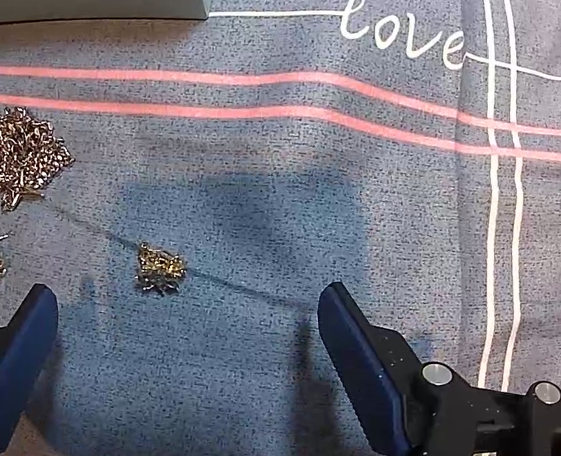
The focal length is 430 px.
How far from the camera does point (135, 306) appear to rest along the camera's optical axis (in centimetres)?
14.6

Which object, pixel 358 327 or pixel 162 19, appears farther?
pixel 162 19

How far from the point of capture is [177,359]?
0.473 ft

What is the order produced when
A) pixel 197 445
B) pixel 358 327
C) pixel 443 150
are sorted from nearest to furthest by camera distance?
pixel 358 327 < pixel 197 445 < pixel 443 150

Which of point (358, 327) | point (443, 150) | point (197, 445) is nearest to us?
point (358, 327)

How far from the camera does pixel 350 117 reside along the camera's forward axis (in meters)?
0.157

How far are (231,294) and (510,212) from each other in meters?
0.123

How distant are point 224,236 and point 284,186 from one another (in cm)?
2.8

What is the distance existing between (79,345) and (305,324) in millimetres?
83

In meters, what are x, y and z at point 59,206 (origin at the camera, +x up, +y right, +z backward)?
(0.007, -0.085, -0.149)

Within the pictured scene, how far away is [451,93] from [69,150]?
0.530ft

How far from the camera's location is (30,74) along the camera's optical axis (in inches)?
6.05

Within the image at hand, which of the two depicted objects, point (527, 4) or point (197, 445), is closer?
point (197, 445)

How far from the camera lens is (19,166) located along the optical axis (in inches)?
5.86

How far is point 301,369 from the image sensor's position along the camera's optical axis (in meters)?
0.147

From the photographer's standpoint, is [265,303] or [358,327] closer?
[358,327]

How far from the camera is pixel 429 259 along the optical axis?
0.158m

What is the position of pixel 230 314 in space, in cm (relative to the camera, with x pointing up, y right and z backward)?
(-3.0, -1.7, -14.7)

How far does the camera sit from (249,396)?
0.473 feet

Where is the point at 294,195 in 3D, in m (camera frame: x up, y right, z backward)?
(0.012, 0.005, -0.154)

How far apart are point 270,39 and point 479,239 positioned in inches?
4.68

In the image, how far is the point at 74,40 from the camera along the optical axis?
0.155 m

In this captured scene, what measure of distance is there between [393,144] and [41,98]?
0.483 ft
